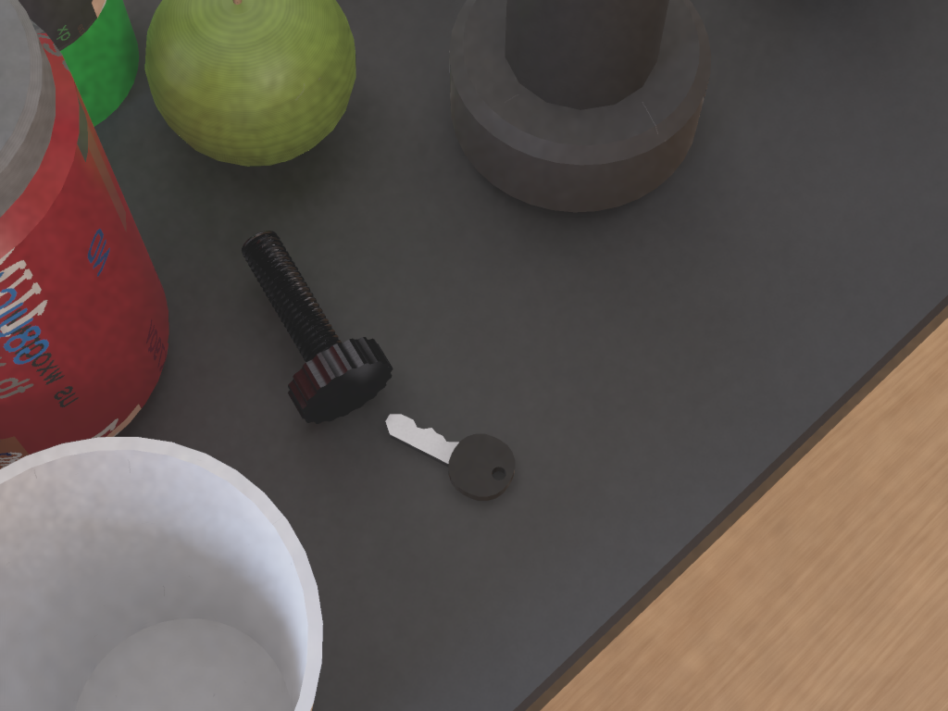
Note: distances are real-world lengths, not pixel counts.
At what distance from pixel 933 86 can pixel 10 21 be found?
0.290 meters

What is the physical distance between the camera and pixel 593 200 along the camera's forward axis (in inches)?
17.06

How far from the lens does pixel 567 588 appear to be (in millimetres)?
396

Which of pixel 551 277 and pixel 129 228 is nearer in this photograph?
pixel 129 228

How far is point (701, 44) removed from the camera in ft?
1.404

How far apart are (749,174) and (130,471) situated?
0.224 meters

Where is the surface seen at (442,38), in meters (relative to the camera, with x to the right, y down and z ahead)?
(-0.010, -0.103, 0.470)

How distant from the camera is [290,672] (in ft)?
1.189

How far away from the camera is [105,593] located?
1.189 ft

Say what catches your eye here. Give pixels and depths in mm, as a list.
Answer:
- key (460, 457): 407 mm

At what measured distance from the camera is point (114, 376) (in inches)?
15.14

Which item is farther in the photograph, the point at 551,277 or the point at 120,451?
the point at 551,277

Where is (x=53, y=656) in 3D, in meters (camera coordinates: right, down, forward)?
(-0.105, 0.075, 0.361)

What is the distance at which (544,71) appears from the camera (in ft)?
1.333

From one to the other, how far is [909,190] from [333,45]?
18.1cm

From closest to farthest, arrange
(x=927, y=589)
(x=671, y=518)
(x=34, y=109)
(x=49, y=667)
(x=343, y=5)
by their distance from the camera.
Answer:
(x=34, y=109) → (x=49, y=667) → (x=671, y=518) → (x=343, y=5) → (x=927, y=589)

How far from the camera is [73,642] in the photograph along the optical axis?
1.203 ft

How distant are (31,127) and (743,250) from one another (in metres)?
0.222
